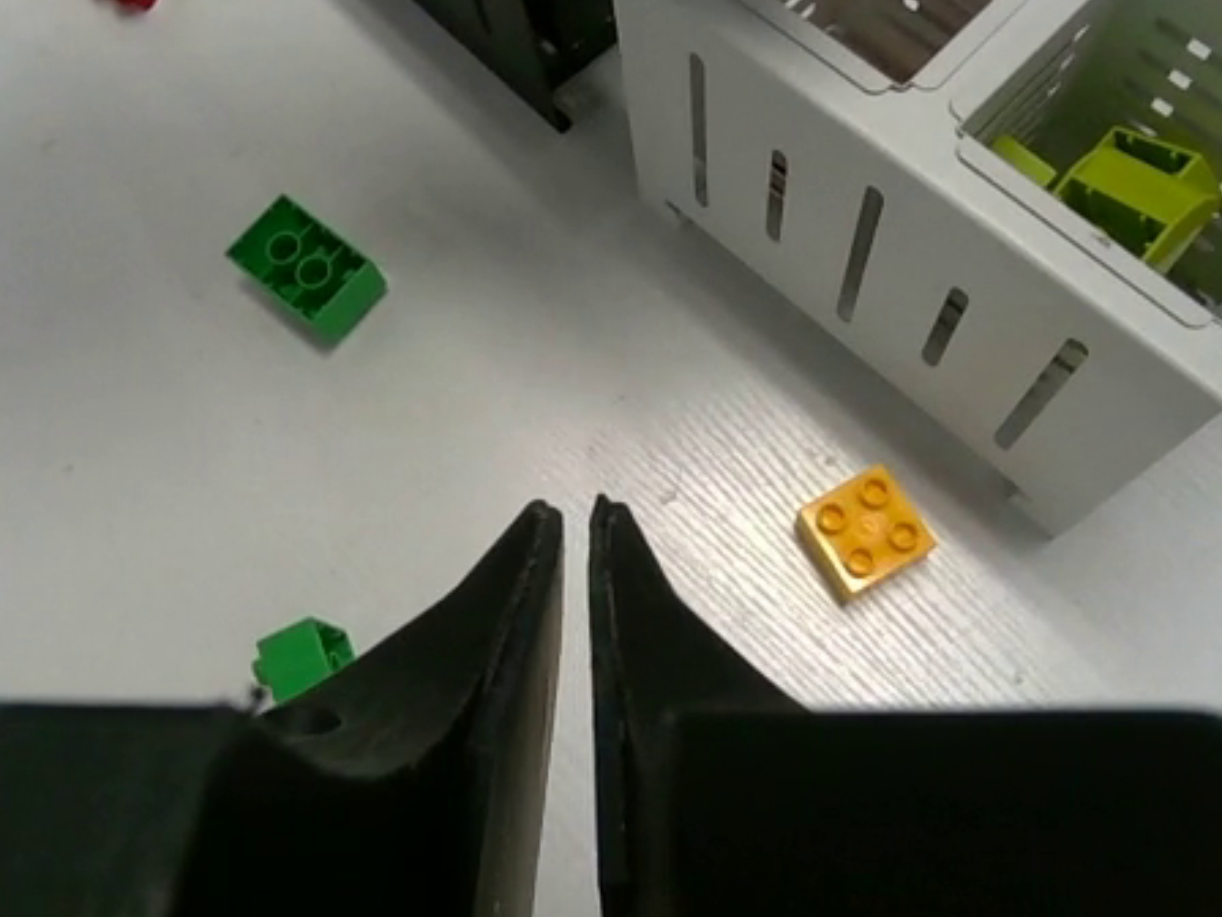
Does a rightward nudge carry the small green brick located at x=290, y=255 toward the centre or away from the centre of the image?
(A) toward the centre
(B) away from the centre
A
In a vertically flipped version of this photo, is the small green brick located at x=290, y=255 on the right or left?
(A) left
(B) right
A
